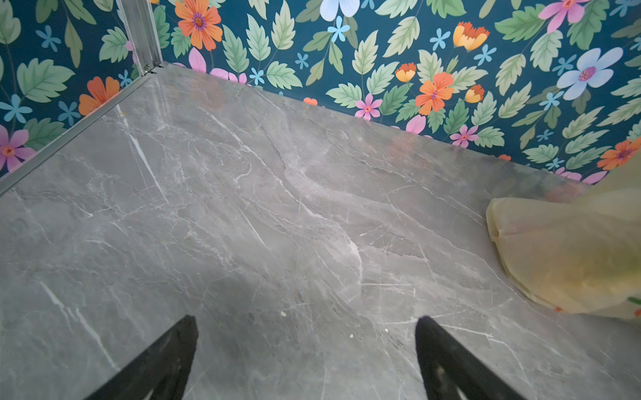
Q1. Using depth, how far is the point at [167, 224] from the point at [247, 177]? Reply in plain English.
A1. The Euclidean distance from the point at [167, 224] to the point at [247, 177] measures 10.9cm.

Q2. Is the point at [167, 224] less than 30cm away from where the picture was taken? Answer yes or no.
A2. Yes.

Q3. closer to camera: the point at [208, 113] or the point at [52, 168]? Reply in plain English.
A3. From the camera's viewpoint, the closer of the point at [208, 113] and the point at [52, 168] is the point at [52, 168].

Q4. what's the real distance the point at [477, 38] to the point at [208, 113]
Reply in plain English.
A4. Taking depth into account, the point at [477, 38] and the point at [208, 113] are 49.8cm apart.

